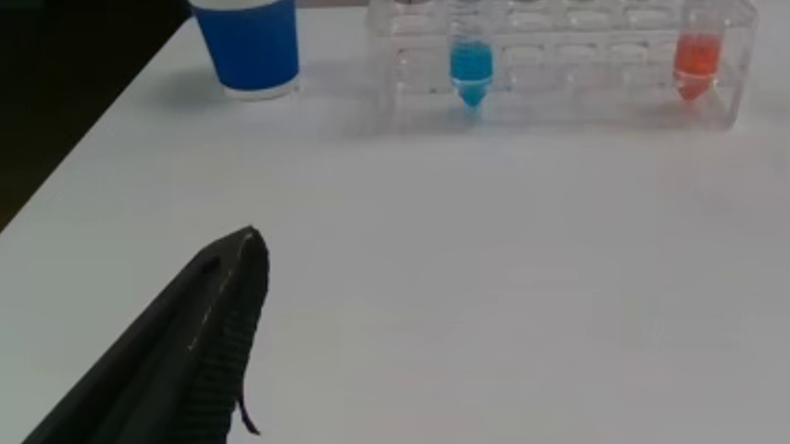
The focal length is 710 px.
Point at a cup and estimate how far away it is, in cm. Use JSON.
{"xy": [255, 33], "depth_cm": 47.3}
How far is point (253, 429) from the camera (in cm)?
28.4
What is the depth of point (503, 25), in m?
0.433
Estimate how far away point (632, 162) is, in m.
0.432
